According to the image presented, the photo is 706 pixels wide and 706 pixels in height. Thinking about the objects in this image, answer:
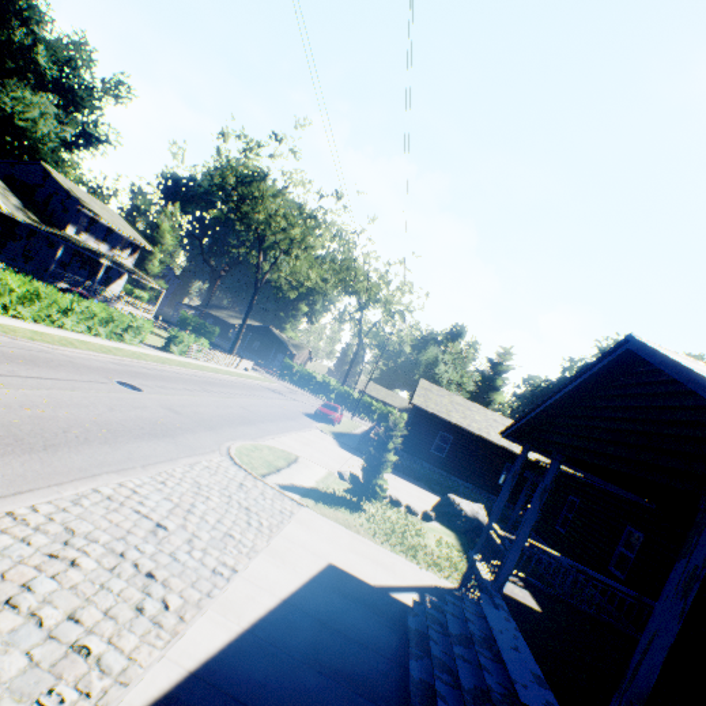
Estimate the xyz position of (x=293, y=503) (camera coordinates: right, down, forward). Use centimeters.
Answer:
(-176, 444, 1245)

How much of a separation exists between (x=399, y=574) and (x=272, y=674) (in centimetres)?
602

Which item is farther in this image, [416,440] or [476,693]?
[416,440]

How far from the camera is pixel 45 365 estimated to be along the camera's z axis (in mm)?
14782

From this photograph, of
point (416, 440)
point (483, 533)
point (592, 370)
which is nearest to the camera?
point (592, 370)

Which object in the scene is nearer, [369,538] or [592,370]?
[592,370]

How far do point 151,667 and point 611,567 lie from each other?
15.0 meters

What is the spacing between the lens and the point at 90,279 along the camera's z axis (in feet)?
151

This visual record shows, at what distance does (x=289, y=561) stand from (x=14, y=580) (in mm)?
4985

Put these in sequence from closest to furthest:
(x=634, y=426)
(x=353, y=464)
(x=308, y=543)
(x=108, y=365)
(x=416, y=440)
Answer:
(x=634, y=426), (x=308, y=543), (x=108, y=365), (x=353, y=464), (x=416, y=440)

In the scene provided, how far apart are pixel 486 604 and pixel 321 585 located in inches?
130

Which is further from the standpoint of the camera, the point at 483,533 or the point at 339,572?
the point at 483,533

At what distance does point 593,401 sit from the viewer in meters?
9.17

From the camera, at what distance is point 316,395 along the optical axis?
209 feet

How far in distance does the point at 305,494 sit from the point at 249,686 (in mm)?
8494

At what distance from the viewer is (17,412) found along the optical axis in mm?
9915

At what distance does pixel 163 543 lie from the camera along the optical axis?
7.30 m

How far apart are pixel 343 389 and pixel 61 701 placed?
6058cm

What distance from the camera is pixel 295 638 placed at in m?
6.48

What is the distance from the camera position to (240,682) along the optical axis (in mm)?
5151

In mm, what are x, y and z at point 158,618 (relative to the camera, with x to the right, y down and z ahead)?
(-2589, 3538, 5567)

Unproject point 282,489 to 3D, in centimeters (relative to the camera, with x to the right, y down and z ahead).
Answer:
(-217, 420, 1307)

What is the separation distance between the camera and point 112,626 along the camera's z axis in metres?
5.07
